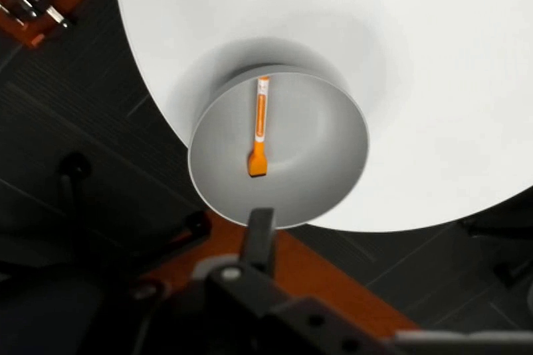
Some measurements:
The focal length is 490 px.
<question>Range to the gray bowl, in centimeters?</question>
<answer>52.0</answer>
<question>How wide is the gray bowl from the gripper's point of view, in centimeters?</question>
<answer>16.5</answer>
<question>What's the depth of the orange marker located at x=258, y=162 in this frame, in centimeters?</question>
<answer>50.5</answer>
